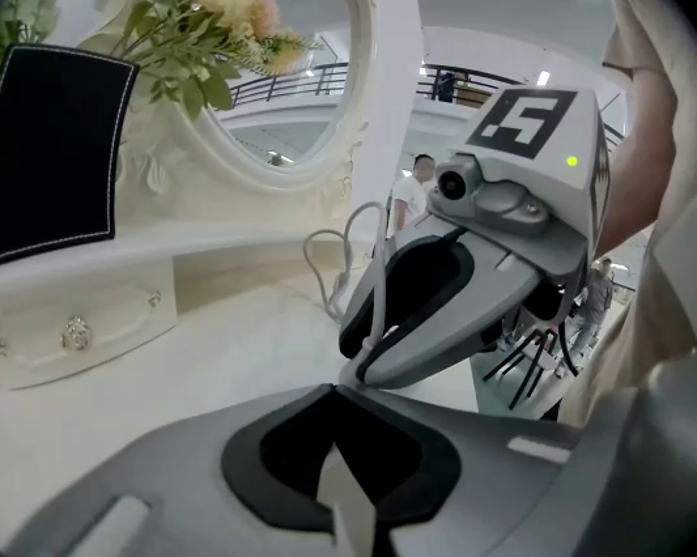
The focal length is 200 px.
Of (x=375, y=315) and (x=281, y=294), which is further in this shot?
(x=281, y=294)

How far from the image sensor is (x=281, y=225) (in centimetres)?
39.3

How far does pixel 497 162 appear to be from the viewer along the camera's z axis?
3.24 inches

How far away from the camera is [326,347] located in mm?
203

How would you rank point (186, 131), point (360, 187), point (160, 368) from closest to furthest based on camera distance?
point (160, 368), point (186, 131), point (360, 187)

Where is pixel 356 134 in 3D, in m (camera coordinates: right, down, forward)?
(0.027, -0.414, 0.498)

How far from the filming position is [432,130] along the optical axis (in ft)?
9.72

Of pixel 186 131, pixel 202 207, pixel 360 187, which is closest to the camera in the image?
pixel 186 131

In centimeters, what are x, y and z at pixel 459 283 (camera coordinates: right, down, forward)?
(5.6, 0.2, 9.4)

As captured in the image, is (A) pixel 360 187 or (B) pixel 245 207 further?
(A) pixel 360 187

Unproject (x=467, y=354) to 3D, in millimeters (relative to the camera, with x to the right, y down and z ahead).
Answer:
(62, 39, 90)

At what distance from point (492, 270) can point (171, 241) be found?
0.21m

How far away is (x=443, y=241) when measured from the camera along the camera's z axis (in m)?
0.12

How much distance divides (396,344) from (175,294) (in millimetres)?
260

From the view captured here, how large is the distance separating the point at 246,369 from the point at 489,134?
24.0cm

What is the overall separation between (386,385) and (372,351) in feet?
0.06

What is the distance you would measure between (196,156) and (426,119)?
416.0cm

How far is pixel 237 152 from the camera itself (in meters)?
0.23

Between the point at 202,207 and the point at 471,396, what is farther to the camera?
the point at 202,207

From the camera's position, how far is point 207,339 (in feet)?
0.52

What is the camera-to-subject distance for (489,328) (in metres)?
0.08

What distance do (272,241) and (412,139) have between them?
4448 mm

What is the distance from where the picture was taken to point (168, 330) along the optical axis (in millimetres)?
142
